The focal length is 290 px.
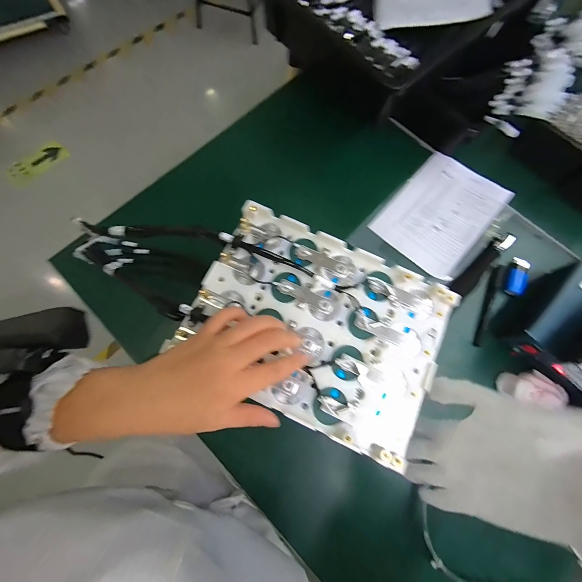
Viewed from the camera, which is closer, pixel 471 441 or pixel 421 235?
pixel 471 441

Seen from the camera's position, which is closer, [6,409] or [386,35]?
[6,409]

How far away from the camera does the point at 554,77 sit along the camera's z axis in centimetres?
40.9

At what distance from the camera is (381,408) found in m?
0.269

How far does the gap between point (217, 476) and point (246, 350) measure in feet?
0.860

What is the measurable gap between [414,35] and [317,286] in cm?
43.5

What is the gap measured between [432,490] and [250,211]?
1.072 feet

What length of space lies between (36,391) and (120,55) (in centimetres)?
280.2

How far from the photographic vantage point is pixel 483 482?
0.751ft

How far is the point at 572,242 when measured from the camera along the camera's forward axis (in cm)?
56.3

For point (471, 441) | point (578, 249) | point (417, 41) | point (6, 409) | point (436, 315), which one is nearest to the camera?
point (6, 409)

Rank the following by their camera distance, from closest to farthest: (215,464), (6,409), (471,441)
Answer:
(6,409)
(471,441)
(215,464)

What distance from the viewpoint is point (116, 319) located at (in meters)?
0.487

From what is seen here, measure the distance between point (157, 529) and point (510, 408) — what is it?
0.922 ft

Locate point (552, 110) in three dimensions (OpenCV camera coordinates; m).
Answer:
(0.380, -0.262, 0.415)

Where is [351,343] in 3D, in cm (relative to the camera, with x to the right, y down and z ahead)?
(5.9, 5.2, 28.1)

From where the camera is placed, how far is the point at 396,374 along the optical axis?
0.897ft

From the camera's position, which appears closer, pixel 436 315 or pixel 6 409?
pixel 6 409

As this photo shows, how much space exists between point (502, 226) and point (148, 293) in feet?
2.011

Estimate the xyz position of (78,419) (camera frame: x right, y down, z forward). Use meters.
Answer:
(-0.144, 0.087, 0.193)

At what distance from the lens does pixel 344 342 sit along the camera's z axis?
0.280 m

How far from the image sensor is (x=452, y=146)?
0.504 meters

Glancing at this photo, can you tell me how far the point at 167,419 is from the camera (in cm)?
20.6
